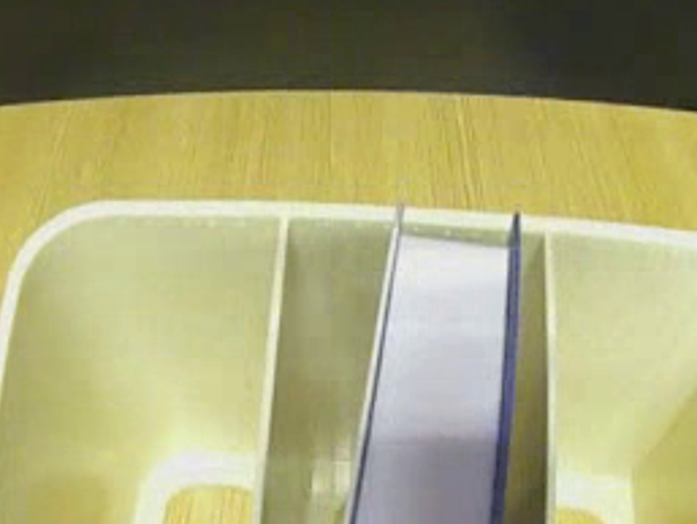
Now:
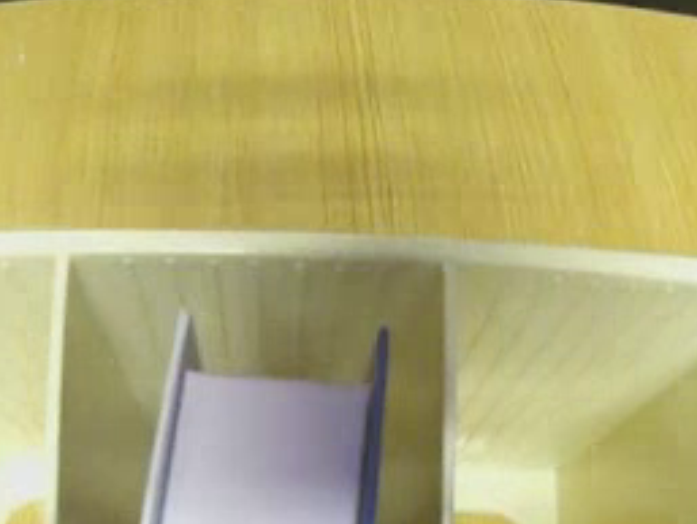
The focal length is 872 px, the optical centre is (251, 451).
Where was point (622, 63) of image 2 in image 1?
[681, 154]
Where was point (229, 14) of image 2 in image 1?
[361, 113]
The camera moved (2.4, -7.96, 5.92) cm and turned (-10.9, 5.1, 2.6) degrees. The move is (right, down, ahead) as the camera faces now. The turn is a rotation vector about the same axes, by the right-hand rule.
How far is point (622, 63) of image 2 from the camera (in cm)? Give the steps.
Match in image 1: (681, 154)
Lens distortion: too large to triangulate
Depth ≈ 37.1 cm
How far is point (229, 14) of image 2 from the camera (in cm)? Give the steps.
Match in image 1: (361, 113)
Lens distortion: too large to triangulate
Depth ≈ 38.9 cm
